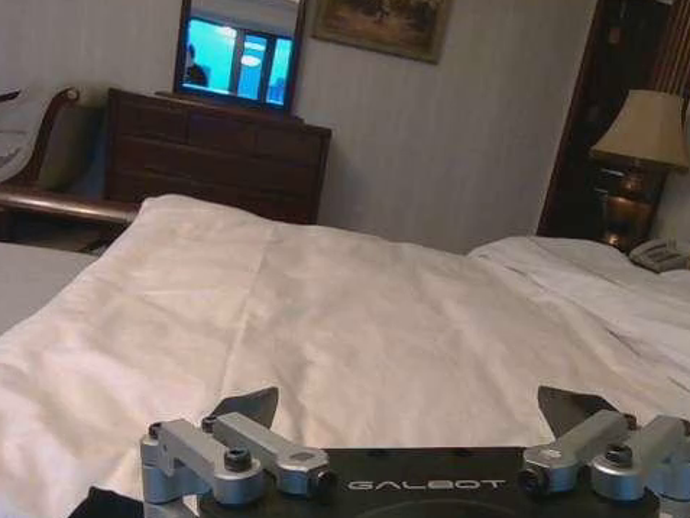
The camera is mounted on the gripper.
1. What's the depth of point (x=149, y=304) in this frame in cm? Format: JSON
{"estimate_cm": 90}
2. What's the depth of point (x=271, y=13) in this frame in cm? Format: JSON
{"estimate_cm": 339}
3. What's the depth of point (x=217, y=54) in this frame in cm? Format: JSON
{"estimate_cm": 342}
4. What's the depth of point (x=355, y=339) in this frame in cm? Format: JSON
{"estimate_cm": 90}
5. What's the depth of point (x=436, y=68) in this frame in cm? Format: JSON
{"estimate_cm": 360}
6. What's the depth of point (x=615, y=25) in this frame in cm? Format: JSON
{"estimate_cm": 352}
